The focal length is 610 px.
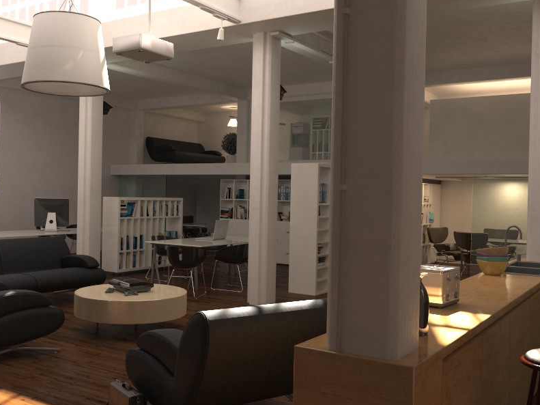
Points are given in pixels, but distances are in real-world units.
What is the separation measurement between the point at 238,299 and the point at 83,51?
17.7 feet

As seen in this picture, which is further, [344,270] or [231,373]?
[231,373]

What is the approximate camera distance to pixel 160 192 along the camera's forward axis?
66.3 ft

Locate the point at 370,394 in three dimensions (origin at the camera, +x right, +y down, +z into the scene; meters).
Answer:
(0.52, 1.00, 3.18)

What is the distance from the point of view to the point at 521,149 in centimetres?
1530

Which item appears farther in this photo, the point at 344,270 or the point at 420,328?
the point at 420,328

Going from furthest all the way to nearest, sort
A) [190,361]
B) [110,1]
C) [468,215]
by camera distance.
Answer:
[468,215] > [110,1] > [190,361]

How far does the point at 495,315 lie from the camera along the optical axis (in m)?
4.66

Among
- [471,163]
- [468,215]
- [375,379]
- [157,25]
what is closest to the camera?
[375,379]

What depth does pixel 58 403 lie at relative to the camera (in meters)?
5.64

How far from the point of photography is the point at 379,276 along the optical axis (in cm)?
320

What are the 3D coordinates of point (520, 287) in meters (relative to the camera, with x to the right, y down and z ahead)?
(2.43, 0.83, 6.00)

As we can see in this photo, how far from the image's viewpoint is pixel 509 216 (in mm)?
14455

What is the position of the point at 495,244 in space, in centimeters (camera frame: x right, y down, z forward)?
(534, 99, 1462)

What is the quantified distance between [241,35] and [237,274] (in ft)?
21.2

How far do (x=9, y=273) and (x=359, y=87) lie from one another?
904cm

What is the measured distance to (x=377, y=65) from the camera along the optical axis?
321 cm

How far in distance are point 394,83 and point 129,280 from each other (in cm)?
645

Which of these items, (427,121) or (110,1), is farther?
(427,121)

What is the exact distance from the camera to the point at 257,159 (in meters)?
11.1

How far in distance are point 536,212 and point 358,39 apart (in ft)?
20.9

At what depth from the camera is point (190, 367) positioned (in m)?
4.56

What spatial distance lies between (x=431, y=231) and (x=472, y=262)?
3.33 metres
